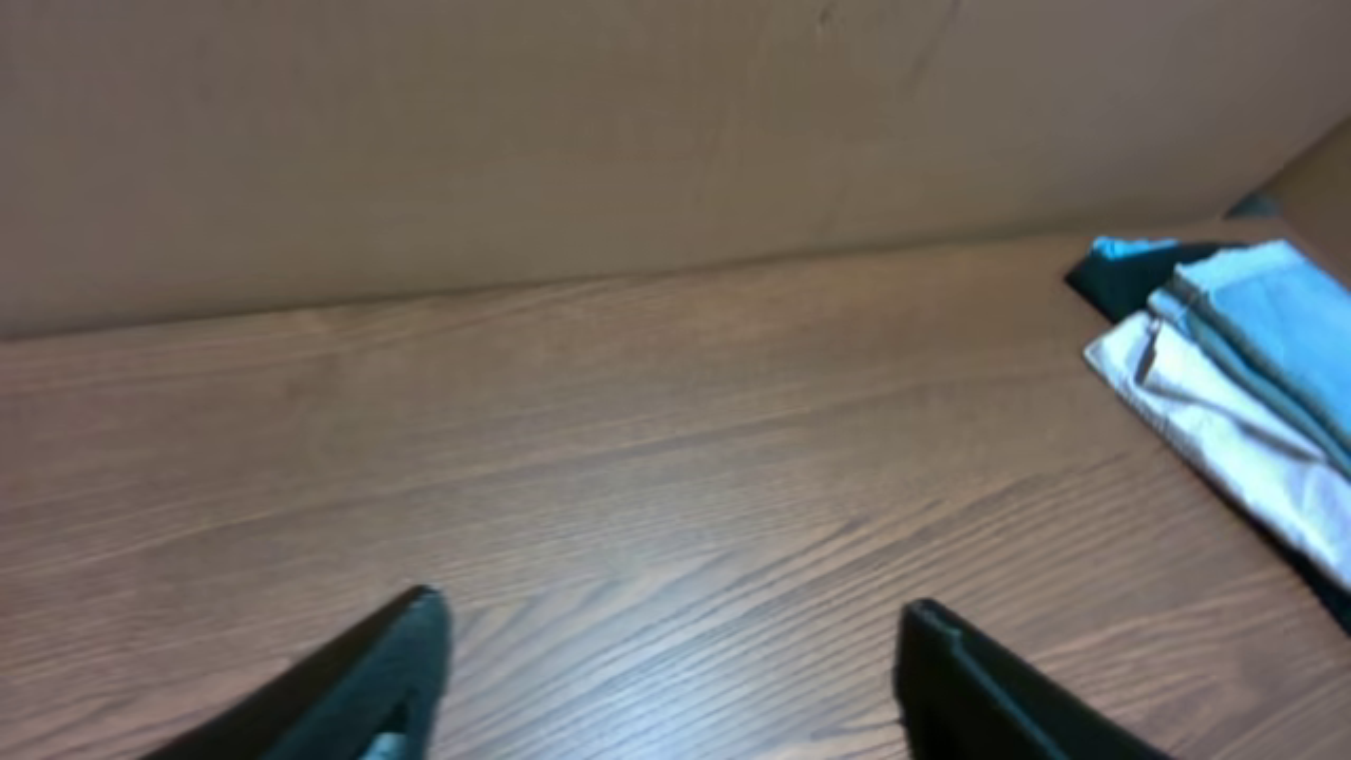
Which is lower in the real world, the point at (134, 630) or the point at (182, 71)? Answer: The point at (134, 630) is lower.
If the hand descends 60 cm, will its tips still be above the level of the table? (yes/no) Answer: No
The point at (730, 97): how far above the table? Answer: It's 17.9 cm up.
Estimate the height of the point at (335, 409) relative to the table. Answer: It's 0.0 cm up.
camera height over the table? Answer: The camera is at 42.4 cm.
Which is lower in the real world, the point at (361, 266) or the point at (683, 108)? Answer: The point at (361, 266) is lower.
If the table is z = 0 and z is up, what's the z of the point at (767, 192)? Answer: It's 8.8 cm up.
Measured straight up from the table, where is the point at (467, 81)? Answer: Its height is 19.2 cm.
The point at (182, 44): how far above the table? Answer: Its height is 21.2 cm.
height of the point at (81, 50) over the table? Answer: Its height is 20.8 cm.
